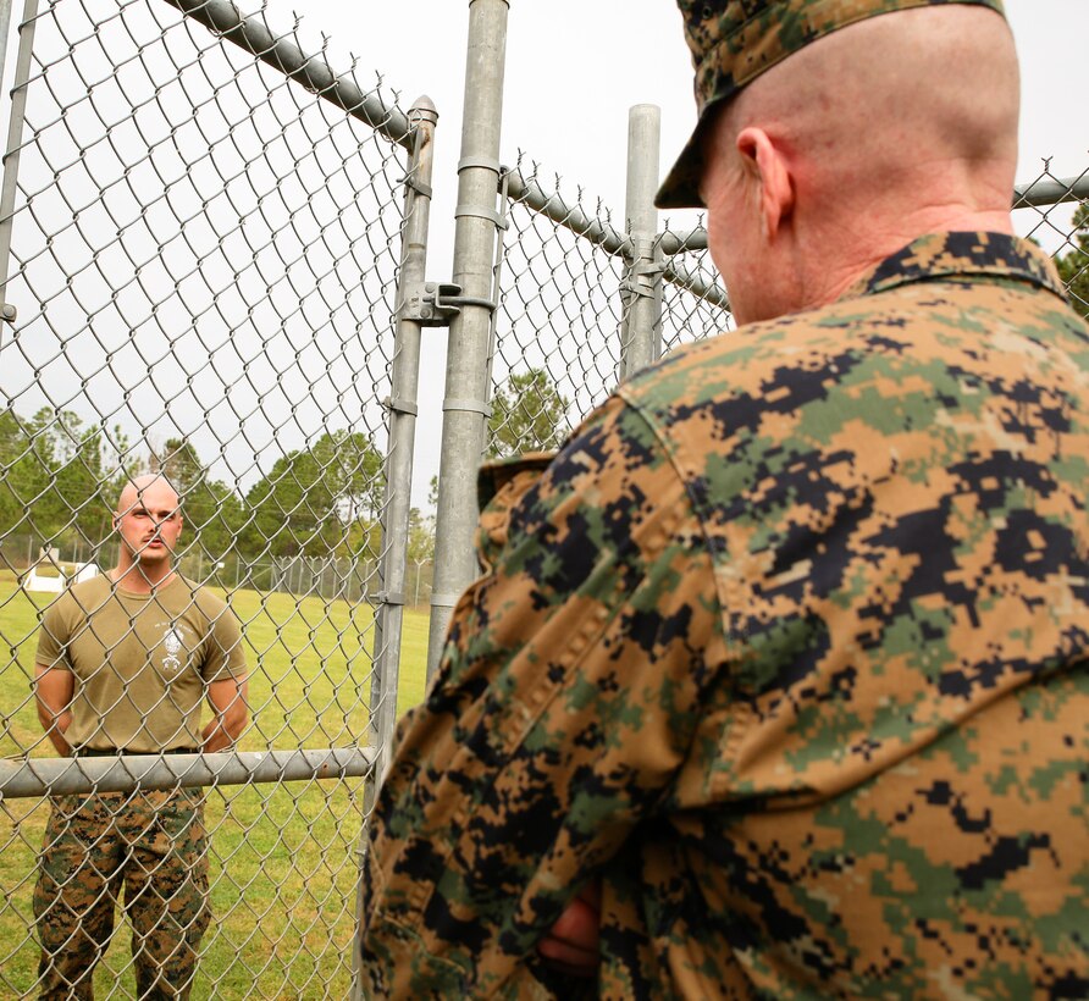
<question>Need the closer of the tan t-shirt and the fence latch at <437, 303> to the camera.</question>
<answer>Pretty sure it's the fence latch.</answer>
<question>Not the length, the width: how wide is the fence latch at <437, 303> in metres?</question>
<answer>I'd estimate 0.08 metres.</answer>
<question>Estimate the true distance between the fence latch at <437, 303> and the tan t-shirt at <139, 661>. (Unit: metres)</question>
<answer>Close to 1.77 metres.</answer>
